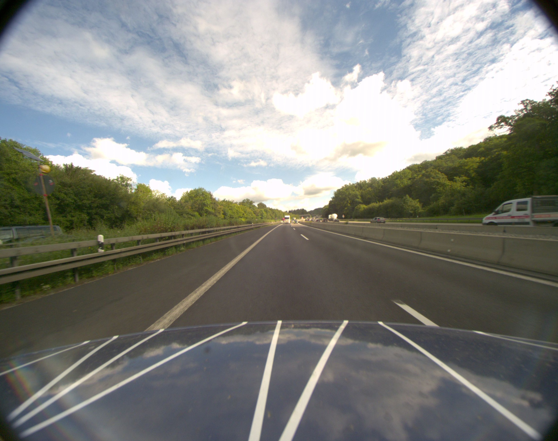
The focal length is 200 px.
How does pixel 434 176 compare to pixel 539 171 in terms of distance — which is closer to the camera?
pixel 539 171

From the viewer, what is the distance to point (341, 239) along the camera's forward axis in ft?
51.8

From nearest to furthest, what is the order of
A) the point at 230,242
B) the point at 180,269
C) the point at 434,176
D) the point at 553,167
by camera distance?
the point at 180,269 → the point at 230,242 → the point at 553,167 → the point at 434,176

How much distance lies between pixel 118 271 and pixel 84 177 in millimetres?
28308

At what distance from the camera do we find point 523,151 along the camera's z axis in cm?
3377

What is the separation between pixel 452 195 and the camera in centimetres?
5614

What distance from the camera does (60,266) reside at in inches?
204

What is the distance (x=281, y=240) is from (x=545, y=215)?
54.2ft

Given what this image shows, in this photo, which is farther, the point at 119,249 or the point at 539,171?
the point at 539,171

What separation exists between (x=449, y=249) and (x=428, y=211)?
56.5 meters

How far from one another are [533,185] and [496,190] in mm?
12317

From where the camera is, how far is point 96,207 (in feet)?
88.0

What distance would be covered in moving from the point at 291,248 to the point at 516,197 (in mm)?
53216

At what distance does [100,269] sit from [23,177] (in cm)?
2426

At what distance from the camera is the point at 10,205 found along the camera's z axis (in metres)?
18.7

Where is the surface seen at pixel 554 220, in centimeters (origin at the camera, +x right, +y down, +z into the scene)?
(1569, -12, 1120)

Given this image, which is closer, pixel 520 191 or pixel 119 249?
pixel 119 249

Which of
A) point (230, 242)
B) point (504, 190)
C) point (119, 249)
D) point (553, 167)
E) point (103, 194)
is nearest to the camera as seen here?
point (119, 249)

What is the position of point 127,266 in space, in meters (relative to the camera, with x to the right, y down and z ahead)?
(-6.24, 1.79, 8.02)

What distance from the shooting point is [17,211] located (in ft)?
60.6

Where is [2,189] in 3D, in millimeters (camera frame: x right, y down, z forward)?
(-26072, -3143, 18433)

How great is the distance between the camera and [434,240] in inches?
342

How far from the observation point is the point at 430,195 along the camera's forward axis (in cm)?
6387
